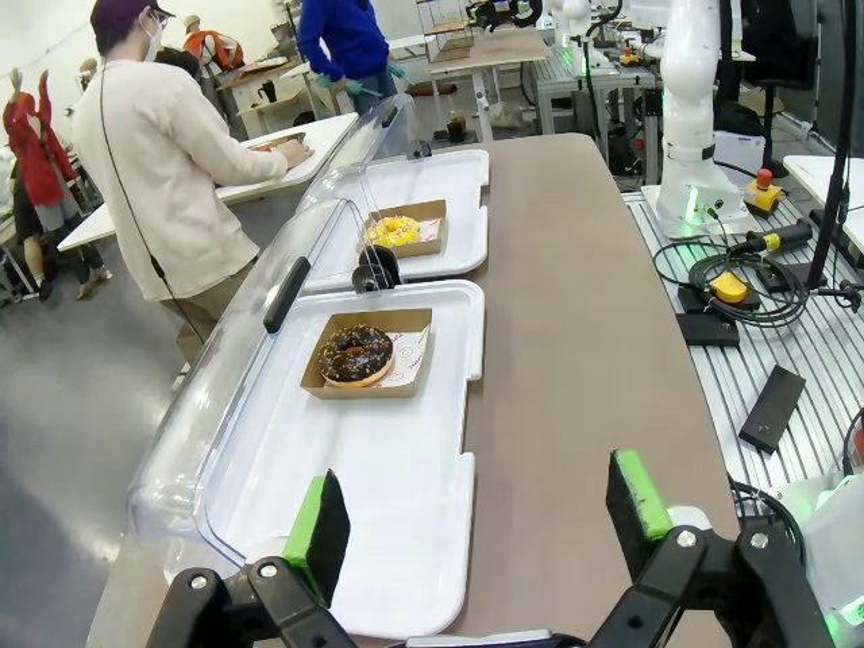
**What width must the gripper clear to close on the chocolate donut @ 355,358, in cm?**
9.1cm.

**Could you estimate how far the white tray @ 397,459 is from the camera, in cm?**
48.7cm.

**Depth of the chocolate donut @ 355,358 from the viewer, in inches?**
22.5in.

